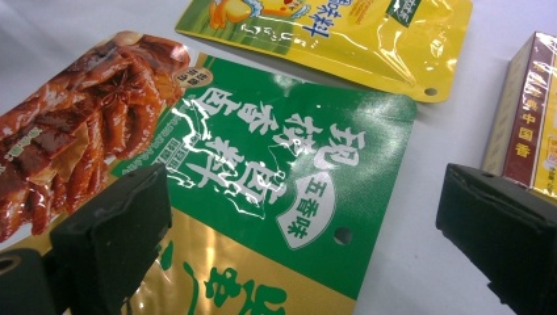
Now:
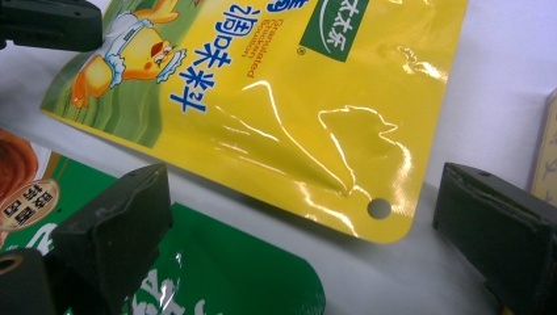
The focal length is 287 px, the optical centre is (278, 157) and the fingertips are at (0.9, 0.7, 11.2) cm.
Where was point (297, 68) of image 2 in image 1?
[385, 24]
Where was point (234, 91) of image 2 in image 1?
[348, 29]
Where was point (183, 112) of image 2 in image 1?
[311, 36]
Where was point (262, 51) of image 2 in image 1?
[363, 13]
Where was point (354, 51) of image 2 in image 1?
[412, 23]
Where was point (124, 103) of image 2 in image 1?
[260, 27]
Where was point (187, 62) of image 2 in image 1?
[312, 11]
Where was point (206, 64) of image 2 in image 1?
[326, 15]
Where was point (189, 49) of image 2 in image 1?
[312, 5]
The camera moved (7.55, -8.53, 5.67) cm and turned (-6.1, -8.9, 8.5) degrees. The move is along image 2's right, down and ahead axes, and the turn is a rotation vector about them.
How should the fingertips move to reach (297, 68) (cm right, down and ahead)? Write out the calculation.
In image 1: (385, 24)
Lens distortion: small
With the camera's turn undone = (385, 24) rotated by (6.1, 8.9, -8.5) degrees = (421, -47)
Parallax in x = 421 - 297 = 124 px
Pixels from centre = 421 - 278 = 143 px
Depth = (focal length * move right - pixels from centre * move ahead) / parallax = (287 * 7.55 - 143 * 5.67) / 124 = (2166.85 - 810.81) / 124 = 1356.04 / 124 = 10.9 cm
Right of the camera = (x - centre x) * depth / focal length = (297 - 278) * 10.9 / 287 = 0.7 cm
Down from the camera = (y - centre y) * depth / focal length = (68 - 157) * 10.9 / 287 = -3.4 cm
From the fingertips = (right, down, depth) - fingertips = (0.7, -3.4, 10.9) - (0.9, 0.7, 11.2) = (-0.2, -4.1, -0.3) cm
Between the fingers? no
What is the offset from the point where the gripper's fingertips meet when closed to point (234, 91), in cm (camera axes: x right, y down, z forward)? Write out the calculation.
In image 1: (348, 29)
Lens distortion: small
With the camera's turn undone = (348, 29) rotated by (6.1, 8.9, -8.5) degrees = (378, -31)
Parallax in x = 378 - 234 = 144 px
Pixels from centre = 378 - 278 = 100 px
Depth = (focal length * move right - pixels from centre * move ahead) / parallax = (287 * 7.55 - 100 * 5.67) / 144 = (2166.85 - 567) / 144 = 1599.85 / 144 = 11.1 cm
Right of the camera = (x - centre x) * depth / focal length = (234 - 278) * 11.1 / 287 = -1.7 cm
Down from the camera = (y - centre y) * depth / focal length = (91 - 157) * 11.1 / 287 = -2.6 cm
From the fingertips = (right, down, depth) - fingertips = (-1.7, -2.6, 11.1) - (0.9, 0.7, 11.2) = (-2.6, -3.3, -0.1) cm
Between the fingers? no
